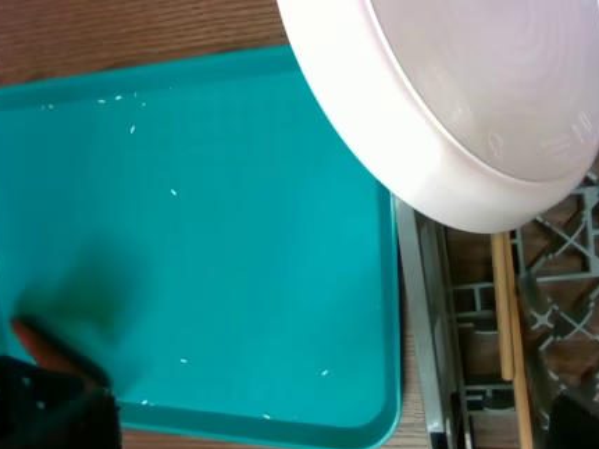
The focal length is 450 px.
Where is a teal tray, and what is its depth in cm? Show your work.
Pixel: (174, 209)
Edges: (151, 65), (207, 435)
Size in pixels = √((207 - 151)² + (435 - 65)²) = 374 px
Physical size ≈ 30.4 cm
Distance = focal length × physical size / size in pixels = 450 × 30.4 / 374 = 36.6 cm
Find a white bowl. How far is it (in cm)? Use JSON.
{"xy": [457, 84], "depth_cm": 14.9}
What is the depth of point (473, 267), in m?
0.300
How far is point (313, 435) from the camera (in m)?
0.359
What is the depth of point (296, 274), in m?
0.346
